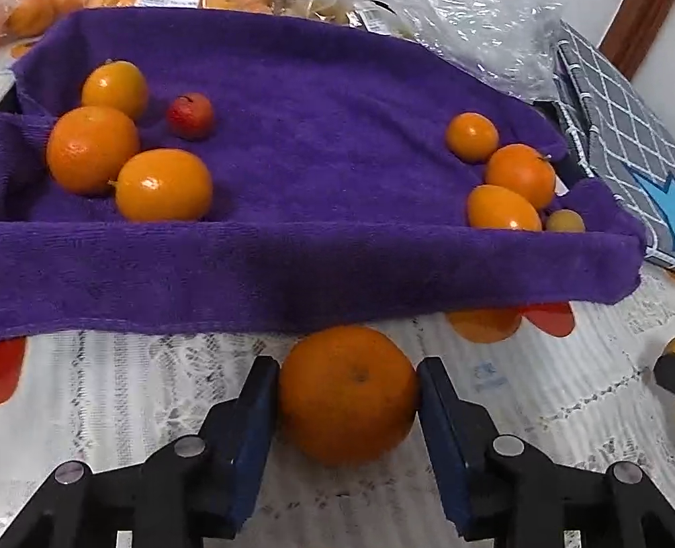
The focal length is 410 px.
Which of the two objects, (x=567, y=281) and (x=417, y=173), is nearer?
(x=567, y=281)

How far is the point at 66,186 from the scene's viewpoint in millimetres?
137

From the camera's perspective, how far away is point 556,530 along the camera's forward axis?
2.08 inches

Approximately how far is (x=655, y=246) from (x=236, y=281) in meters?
0.291

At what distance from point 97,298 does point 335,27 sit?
247mm

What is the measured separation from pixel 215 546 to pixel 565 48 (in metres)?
0.478

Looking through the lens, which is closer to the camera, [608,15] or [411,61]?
[411,61]

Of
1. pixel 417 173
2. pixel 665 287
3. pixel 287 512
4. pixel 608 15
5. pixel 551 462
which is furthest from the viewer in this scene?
pixel 608 15

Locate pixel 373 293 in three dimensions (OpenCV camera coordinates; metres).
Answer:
(0.013, 0.007, 0.146)

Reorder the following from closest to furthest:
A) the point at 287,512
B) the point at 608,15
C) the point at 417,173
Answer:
1. the point at 287,512
2. the point at 417,173
3. the point at 608,15

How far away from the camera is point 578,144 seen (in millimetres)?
298

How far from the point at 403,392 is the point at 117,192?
4.58 inches

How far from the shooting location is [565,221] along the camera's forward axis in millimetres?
206

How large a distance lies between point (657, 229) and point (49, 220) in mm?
381

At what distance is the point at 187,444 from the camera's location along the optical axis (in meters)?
0.079

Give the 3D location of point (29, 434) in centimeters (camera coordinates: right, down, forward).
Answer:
(-9.3, 4.9, 9.2)

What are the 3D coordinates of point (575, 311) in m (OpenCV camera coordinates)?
(0.128, 0.021, 0.196)

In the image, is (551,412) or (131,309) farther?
(551,412)

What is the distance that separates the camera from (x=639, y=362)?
18.5 cm

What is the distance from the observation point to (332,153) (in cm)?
21.0

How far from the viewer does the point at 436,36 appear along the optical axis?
0.287 m

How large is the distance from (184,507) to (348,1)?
0.355 m

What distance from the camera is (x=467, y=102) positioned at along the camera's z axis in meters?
0.288
